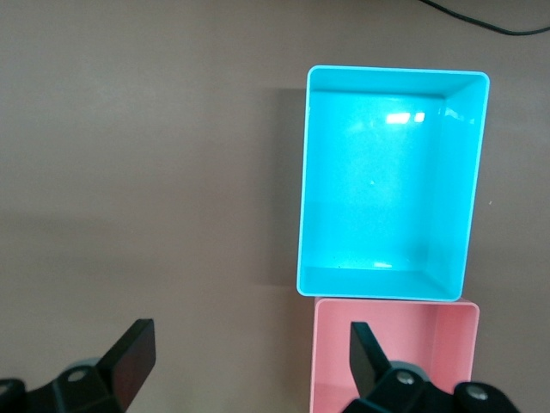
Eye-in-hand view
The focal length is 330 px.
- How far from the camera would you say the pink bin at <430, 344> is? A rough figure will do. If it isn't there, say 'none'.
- Around 60 cm
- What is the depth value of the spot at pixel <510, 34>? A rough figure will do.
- Around 52 cm
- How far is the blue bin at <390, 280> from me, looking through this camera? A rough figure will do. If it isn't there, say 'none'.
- Around 55 cm
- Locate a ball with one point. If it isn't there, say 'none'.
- none
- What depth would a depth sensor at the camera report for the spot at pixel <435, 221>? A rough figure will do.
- Around 56 cm
